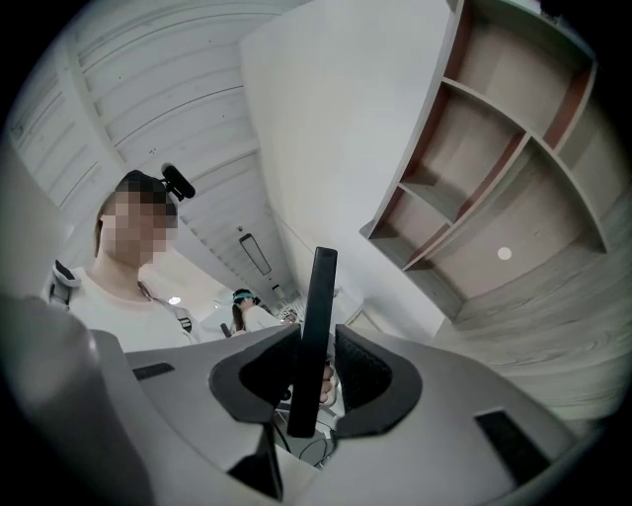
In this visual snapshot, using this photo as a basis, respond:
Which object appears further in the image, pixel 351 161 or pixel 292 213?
pixel 292 213

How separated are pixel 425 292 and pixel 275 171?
1.540 meters

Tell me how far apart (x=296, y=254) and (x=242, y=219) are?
970 mm

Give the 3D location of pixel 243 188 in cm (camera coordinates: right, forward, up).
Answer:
(-92.7, 166.3, 78.1)

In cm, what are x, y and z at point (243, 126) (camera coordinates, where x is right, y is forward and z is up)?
(-73.6, 112.9, 122.5)

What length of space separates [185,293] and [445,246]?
488.1 cm

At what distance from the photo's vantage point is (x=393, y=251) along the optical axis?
638 millimetres

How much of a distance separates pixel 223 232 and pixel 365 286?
1.929m

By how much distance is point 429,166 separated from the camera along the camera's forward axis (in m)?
0.395

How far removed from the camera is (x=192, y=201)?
1312 millimetres

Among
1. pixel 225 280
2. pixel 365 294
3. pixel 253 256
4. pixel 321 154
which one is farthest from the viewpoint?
pixel 225 280

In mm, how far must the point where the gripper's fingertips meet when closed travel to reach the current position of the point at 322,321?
13

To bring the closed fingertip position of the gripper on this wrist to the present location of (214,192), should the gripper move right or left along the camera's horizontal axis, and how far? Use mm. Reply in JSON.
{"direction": "left", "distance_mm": 1177}

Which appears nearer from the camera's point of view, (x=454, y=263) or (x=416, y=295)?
(x=454, y=263)

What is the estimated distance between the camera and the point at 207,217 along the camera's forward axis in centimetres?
157.6

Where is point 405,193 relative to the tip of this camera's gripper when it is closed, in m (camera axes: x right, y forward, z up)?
(0.358, 0.422, 0.286)

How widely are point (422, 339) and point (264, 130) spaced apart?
2.182 m

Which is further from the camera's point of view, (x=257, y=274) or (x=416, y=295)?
(x=257, y=274)

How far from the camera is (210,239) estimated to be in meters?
1.794

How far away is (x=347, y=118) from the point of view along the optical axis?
20.18 inches

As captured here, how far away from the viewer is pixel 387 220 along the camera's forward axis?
2.231 feet

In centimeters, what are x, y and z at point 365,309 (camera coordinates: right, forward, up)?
(50.0, 146.3, -61.4)

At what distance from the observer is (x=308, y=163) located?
2.977 ft

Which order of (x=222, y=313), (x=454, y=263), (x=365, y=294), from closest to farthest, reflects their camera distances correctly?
(x=454, y=263)
(x=365, y=294)
(x=222, y=313)

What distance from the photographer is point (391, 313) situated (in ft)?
3.639

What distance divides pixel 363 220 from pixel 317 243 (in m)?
0.742

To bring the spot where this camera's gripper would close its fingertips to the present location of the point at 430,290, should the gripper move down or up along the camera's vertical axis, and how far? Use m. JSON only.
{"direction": "down", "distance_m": 0.115}
